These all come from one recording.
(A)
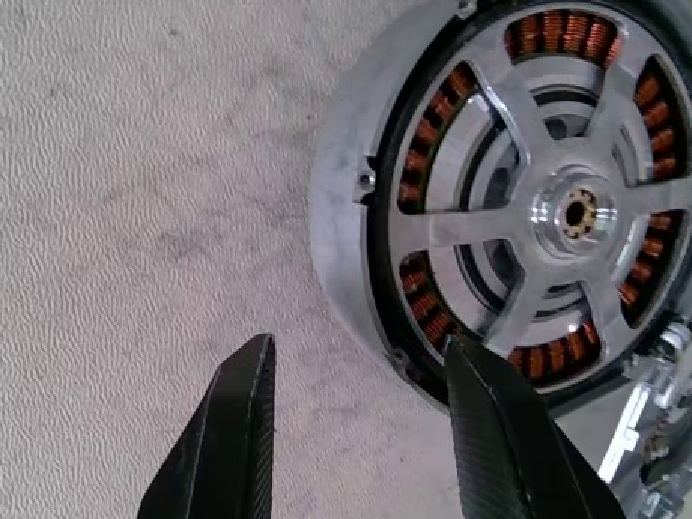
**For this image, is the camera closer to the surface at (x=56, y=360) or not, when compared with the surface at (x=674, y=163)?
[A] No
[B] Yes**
[B] Yes

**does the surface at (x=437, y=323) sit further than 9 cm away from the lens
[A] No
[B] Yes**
[B] Yes

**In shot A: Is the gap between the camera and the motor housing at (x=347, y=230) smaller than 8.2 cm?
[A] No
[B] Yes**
[A] No

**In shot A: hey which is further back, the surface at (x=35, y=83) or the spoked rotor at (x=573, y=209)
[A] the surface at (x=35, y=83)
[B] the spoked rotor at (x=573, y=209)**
[B] the spoked rotor at (x=573, y=209)

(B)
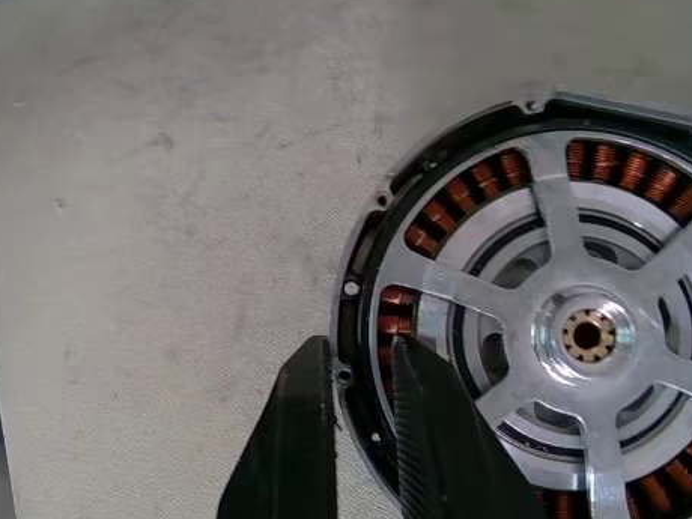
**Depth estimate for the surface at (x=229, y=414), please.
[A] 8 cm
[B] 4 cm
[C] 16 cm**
[C] 16 cm

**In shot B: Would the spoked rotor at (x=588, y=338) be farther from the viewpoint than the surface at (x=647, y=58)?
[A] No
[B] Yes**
[A] No

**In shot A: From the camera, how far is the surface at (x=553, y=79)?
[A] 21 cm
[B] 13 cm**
[B] 13 cm

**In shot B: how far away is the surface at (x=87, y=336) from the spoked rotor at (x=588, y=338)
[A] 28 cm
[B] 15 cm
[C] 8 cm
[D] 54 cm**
[B] 15 cm

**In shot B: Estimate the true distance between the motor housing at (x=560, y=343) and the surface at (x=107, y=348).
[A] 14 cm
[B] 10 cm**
[A] 14 cm

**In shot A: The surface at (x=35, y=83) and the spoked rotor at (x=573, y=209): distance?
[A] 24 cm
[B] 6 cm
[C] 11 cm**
[C] 11 cm

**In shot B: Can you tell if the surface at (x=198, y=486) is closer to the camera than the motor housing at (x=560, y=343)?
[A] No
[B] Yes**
[A] No

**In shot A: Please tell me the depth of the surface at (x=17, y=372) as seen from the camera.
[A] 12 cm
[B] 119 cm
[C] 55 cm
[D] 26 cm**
[A] 12 cm

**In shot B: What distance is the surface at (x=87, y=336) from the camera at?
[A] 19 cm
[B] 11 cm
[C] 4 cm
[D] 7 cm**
[A] 19 cm

